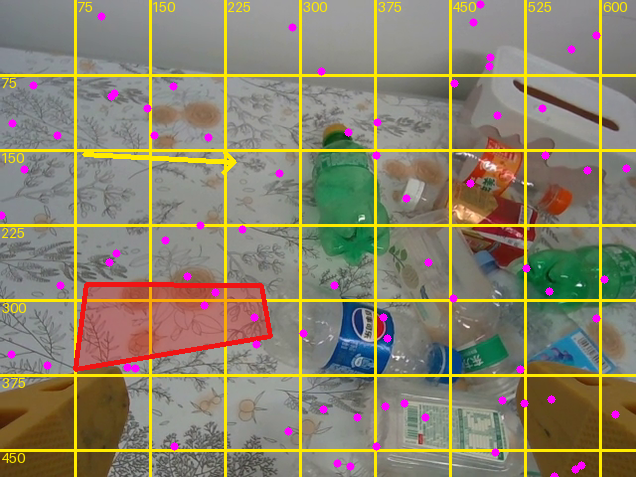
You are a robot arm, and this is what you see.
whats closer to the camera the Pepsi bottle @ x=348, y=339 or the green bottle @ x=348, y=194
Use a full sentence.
In the depth comparison of the Pepsi bottle @ x=348, y=339 and the green bottle @ x=348, y=194, the closer one is the Pepsi bottle.
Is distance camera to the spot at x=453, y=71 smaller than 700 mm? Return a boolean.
True
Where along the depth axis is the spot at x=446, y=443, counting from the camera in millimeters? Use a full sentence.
The z-distance from the camera to the spot at x=446, y=443 is 252 mm.
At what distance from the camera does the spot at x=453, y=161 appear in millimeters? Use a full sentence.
The spot at x=453, y=161 sits 460 mm from the camera.
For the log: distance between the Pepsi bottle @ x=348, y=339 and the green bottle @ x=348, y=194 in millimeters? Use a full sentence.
The real-world distance between the Pepsi bottle @ x=348, y=339 and the green bottle @ x=348, y=194 is approximately 129 mm.
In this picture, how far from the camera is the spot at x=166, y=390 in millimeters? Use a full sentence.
The distance from the camera to the spot at x=166, y=390 is 284 mm.
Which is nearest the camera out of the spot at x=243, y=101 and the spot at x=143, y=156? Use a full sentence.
Checking the spot at x=243, y=101 against the spot at x=143, y=156, the one with less depth is the spot at x=143, y=156.
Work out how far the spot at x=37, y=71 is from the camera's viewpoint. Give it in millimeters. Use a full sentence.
From where the picture was taken, the spot at x=37, y=71 is about 405 mm away.
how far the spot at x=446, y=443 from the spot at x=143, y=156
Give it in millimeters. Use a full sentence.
As the crow flies, the spot at x=446, y=443 to the spot at x=143, y=156 is 356 mm.
